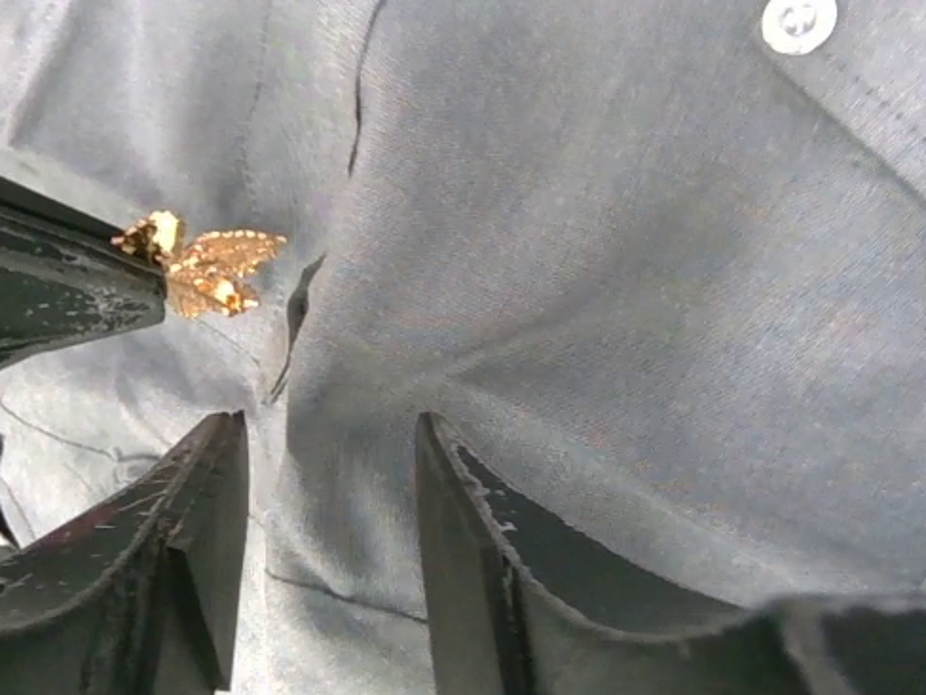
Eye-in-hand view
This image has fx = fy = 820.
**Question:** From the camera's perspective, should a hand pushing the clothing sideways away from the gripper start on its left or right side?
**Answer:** left

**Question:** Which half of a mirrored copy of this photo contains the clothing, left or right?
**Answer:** left

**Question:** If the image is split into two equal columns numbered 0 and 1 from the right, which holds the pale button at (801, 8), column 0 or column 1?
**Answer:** column 0

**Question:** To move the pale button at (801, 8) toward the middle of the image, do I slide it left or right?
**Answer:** left

